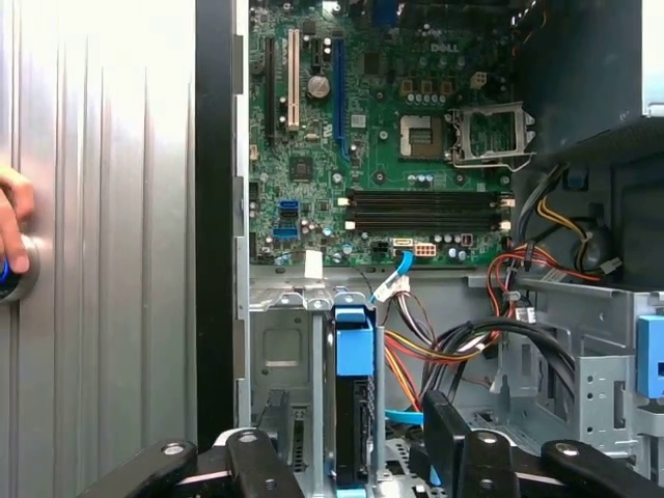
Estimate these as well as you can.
how far away is point <196, 302> from the camera in this shot
Tell me briefly.
The image puts point <196, 302> at a depth of 0.215m.
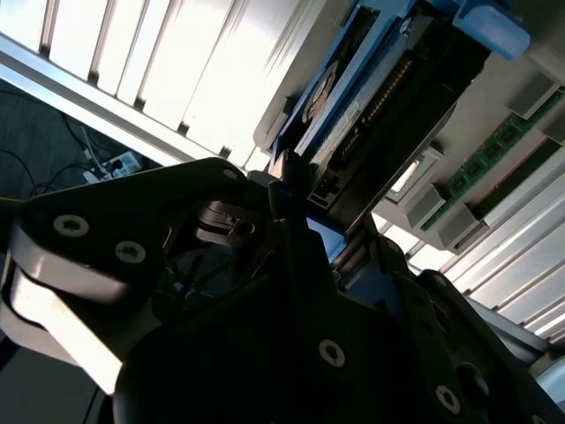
how far away is point <339, 103> from the camera in this shot
Tell me briefly.
The image puts point <339, 103> at a depth of 0.140m.
